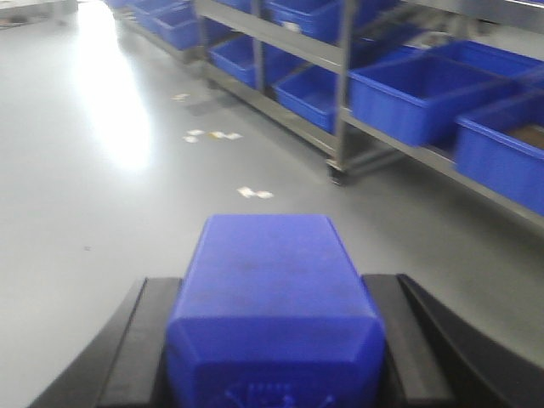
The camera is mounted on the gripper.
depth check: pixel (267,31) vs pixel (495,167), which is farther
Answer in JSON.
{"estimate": "pixel (267,31)"}

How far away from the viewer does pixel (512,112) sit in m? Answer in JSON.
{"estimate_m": 1.33}

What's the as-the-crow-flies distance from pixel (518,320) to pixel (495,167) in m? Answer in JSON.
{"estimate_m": 0.48}

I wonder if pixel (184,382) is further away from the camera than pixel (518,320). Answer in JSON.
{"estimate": false}

